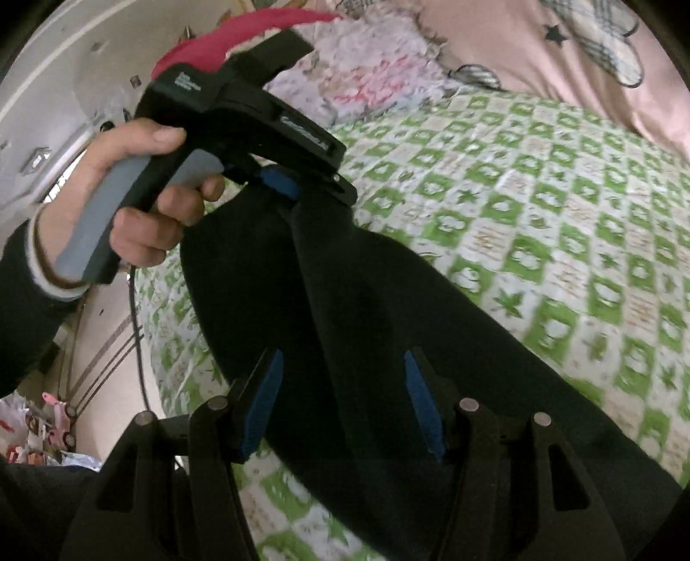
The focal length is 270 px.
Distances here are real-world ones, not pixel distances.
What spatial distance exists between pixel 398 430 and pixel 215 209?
0.349m

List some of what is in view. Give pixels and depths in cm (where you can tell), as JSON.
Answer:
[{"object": "cable", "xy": [135, 323]}, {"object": "tiled floor", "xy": [108, 328]}, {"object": "black pants", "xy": [388, 311], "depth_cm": 17.7}, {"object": "green-and-white checked bed sheet", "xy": [561, 216], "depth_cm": 18.8}]

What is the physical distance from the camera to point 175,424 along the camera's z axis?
0.068 metres

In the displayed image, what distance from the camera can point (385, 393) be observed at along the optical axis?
0.479 ft

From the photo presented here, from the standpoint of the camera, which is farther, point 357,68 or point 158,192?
point 357,68

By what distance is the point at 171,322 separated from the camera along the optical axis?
0.908 feet

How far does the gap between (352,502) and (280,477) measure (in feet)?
0.181

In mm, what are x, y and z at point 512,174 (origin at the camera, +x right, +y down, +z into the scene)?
(192, -124, 235)

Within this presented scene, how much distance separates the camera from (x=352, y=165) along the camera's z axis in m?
0.346

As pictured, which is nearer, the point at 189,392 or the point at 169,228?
the point at 169,228

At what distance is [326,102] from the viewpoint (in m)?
0.399

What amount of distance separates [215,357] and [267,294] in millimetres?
74

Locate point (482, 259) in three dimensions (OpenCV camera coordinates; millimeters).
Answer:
(115, -21, 196)

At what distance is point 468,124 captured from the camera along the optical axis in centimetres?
31.3

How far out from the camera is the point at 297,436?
14.9 cm

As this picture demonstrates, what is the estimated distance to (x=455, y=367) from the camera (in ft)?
0.472

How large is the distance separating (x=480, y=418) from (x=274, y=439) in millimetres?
139

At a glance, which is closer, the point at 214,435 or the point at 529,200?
the point at 214,435
